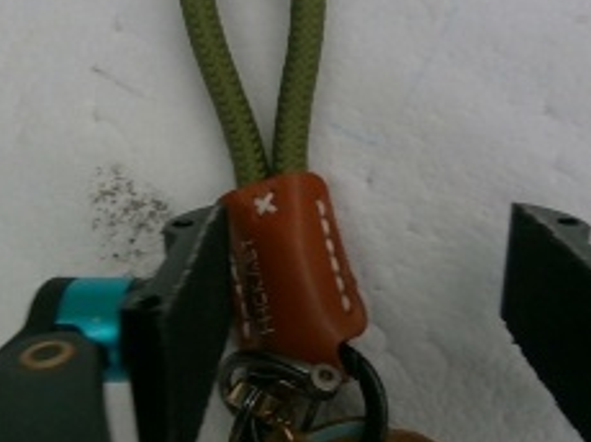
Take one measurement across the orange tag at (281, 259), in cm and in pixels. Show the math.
Real size ~ 3.5 cm
Endpoints: (258, 184), (314, 363)
Size in pixels = sqrt((314 - 258)**2 + (363 - 184)**2) = 188 px
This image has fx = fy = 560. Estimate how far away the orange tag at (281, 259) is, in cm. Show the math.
Distance = focal length * real size / size in pixels = 560 * 3.5 / 188 = 10.4 cm
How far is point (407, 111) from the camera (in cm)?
12.0
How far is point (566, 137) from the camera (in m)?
0.117
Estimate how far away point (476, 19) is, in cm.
12.2
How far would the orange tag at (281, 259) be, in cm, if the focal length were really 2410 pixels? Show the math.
Distance = focal length * real size / size in pixels = 2410 * 3.5 / 188 = 44.9 cm
